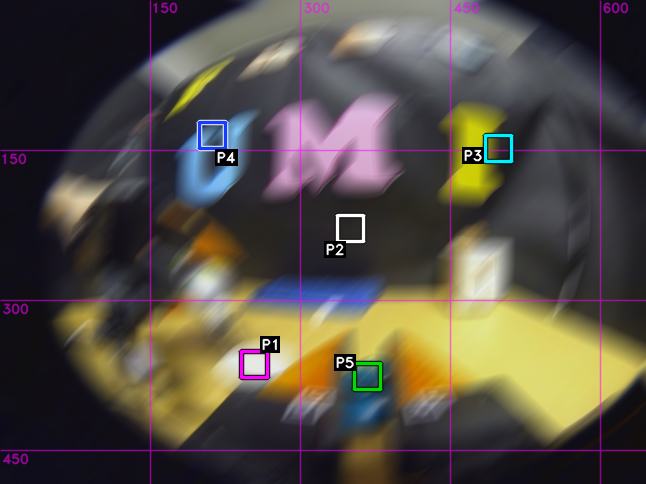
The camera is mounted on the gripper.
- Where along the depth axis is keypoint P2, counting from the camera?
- ~62.4 centimetres
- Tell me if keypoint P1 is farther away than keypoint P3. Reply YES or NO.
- NO
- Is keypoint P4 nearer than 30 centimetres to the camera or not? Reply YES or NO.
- NO
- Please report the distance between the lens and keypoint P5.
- ~8.7 centimetres
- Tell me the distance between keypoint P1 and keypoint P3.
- ~78.8 centimetres
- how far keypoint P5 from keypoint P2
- ~55.4 centimetres
